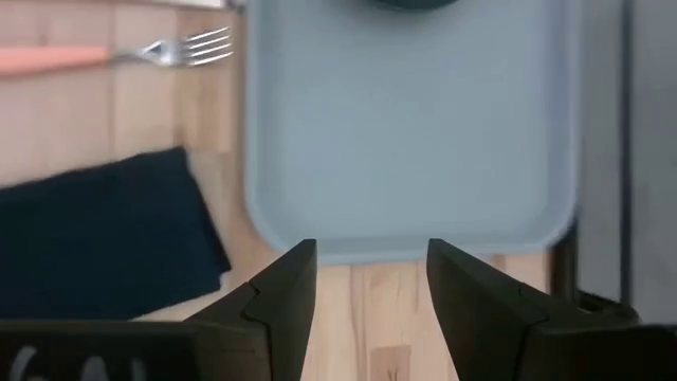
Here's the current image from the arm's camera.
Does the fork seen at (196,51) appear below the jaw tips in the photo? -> No.
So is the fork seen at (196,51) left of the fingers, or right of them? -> Left!
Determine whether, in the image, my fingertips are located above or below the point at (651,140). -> The fingertips appear below the point at (651,140) in the image.
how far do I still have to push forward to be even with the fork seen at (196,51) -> Looks like 8.4 in.
